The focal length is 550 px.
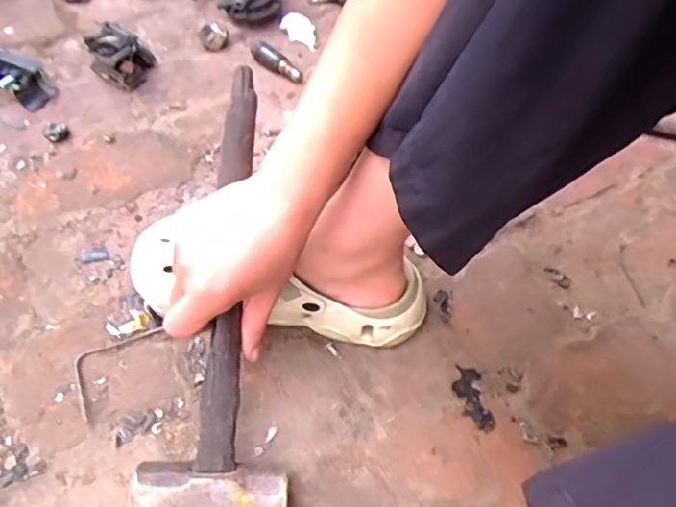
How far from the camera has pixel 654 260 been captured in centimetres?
59.0

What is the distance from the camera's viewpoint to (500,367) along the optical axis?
50.6 centimetres

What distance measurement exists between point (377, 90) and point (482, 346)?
0.28 metres

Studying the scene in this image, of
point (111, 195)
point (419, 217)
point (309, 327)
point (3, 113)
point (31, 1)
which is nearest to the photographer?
point (419, 217)

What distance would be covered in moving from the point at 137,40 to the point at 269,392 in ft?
1.53

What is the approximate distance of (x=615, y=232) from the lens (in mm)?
614

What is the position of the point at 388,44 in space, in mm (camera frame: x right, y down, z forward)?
(31, -127, 337)

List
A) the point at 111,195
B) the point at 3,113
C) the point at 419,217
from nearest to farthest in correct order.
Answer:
the point at 419,217 → the point at 111,195 → the point at 3,113

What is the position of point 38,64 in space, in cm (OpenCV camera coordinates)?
(-37.6, -23.7, 69.0)

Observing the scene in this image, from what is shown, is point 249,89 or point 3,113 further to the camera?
point 3,113

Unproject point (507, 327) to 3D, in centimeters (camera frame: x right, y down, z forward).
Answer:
(16.2, 7.1, 53.3)

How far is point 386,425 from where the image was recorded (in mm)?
464

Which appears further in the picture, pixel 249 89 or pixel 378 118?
pixel 249 89

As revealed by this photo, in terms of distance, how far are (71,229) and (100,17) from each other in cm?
37.4

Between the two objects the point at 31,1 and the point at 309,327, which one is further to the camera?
the point at 31,1

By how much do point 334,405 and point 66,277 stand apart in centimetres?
28.8

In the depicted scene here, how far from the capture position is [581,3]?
231 mm

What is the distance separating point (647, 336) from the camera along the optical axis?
532mm

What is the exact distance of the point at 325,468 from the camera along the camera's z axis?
44.0 centimetres

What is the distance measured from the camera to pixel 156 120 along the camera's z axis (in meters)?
0.67

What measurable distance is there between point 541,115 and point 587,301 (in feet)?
1.15

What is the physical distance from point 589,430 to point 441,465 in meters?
0.13

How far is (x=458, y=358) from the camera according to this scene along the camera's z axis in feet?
1.67
